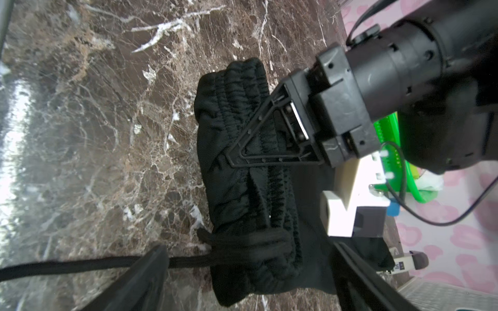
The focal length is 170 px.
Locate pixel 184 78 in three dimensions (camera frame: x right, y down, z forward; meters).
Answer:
(-0.071, -0.081, 0.197)

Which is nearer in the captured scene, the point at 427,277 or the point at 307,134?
the point at 307,134

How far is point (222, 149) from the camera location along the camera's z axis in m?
0.162

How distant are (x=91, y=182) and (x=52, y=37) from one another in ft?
0.365

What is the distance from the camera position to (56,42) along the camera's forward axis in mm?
137

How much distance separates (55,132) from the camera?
12.5 centimetres

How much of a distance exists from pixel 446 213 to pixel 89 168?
0.720 m

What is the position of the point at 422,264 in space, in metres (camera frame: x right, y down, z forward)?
(0.371, 0.216, 0.368)

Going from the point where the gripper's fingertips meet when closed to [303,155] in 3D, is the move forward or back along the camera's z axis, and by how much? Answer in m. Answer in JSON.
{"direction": "forward", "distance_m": 0.050}

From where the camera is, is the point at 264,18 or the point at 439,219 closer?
the point at 264,18

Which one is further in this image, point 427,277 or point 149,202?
point 427,277

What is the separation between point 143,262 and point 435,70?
0.684ft

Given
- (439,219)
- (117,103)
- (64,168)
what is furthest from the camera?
(439,219)

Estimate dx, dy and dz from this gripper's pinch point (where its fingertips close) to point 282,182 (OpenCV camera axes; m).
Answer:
(0.031, -0.028, 0.063)

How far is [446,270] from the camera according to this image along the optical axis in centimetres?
44.3

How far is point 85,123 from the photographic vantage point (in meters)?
0.136

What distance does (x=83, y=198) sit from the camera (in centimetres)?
12.7

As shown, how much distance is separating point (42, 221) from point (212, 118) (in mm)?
135

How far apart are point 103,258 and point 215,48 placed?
0.792ft

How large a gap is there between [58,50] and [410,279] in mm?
771

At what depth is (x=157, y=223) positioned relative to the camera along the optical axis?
150 millimetres

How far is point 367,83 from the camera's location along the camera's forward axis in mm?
123

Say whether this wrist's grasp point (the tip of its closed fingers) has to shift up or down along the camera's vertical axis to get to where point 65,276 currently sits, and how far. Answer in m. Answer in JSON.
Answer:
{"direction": "down", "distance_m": 0.023}

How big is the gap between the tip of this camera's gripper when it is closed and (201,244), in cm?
8.9

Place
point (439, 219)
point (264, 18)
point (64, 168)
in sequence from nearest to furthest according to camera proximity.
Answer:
point (64, 168), point (264, 18), point (439, 219)

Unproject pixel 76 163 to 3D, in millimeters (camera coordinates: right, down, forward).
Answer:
(-126, 5, 128)

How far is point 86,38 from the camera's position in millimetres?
150
